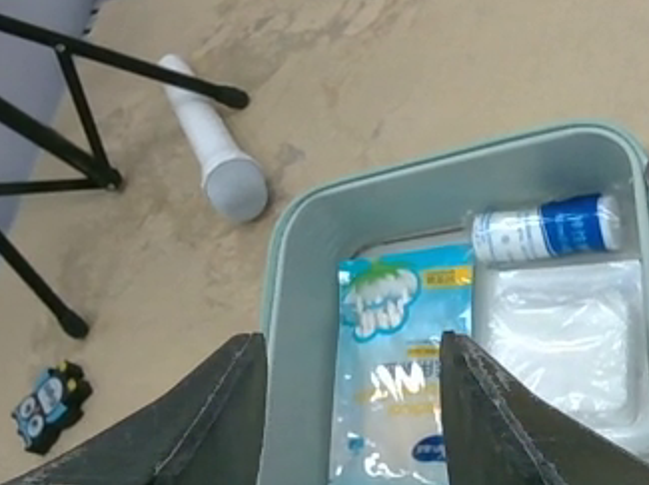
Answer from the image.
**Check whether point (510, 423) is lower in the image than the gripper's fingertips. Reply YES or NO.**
YES.

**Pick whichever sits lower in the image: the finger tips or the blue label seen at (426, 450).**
The blue label seen at (426, 450).

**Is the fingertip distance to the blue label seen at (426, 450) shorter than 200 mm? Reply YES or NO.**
NO.

